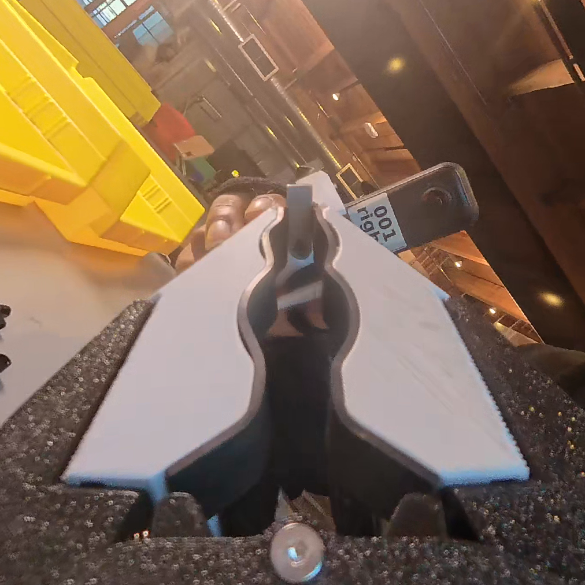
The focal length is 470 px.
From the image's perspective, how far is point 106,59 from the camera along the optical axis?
3.001 ft

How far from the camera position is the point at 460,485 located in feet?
0.21

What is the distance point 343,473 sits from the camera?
3.12 inches

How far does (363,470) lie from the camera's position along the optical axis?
7.4 centimetres

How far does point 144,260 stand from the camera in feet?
2.02

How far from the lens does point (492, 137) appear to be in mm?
3893

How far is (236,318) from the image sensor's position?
9.2cm

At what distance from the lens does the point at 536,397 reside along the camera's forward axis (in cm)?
7.6

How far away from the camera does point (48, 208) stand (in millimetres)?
430
